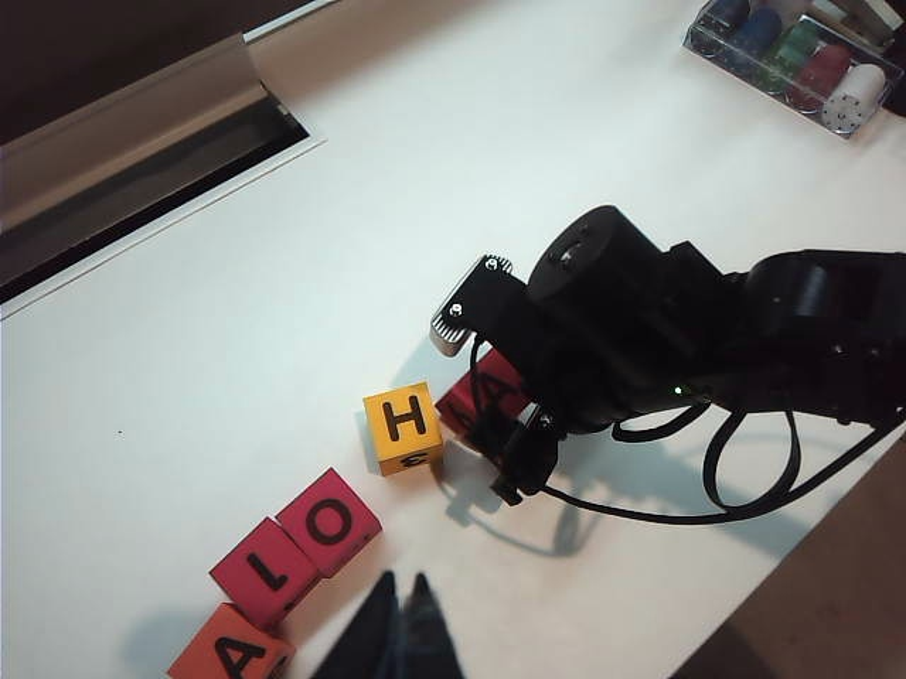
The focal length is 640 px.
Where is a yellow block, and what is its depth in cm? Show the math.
Position in the image: (401, 416)
Opposite edges: (372, 437), (437, 419)
Apparent span = √((437 - 372)² + (437 - 419)²) = 67 px
Physical span ≈ 4.9 cm
Depth = focal length · physical span / apparent span = 640 · 4.9 / 67 = 46.8 cm
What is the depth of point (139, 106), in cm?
61.6
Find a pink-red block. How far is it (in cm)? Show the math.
Position in the image: (265, 573)
Opposite edges: (238, 546), (294, 604)
Apparent span = √((294 - 238)² + (604 - 546)²) = 81 px
Physical span ≈ 5.5 cm
Depth = focal length · physical span / apparent span = 640 · 5.5 / 81 = 43.5 cm
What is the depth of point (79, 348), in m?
0.55
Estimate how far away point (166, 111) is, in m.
0.64
